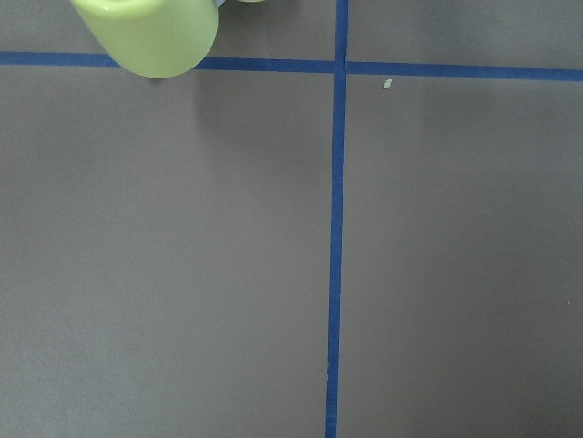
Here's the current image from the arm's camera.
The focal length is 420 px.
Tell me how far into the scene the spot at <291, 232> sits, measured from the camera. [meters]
It's 0.357 m away.
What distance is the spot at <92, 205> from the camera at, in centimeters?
About 34.6 cm from the camera.
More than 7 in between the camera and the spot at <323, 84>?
yes
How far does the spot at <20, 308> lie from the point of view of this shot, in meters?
Its depth is about 0.352 m.
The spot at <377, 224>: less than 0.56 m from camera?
yes
